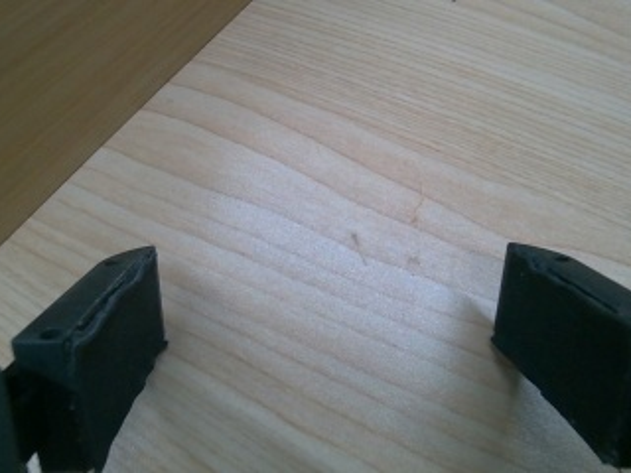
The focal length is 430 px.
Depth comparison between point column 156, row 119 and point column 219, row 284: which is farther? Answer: point column 156, row 119
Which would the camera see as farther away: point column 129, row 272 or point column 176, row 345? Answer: point column 176, row 345
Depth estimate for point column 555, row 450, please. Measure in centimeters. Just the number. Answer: 9.2
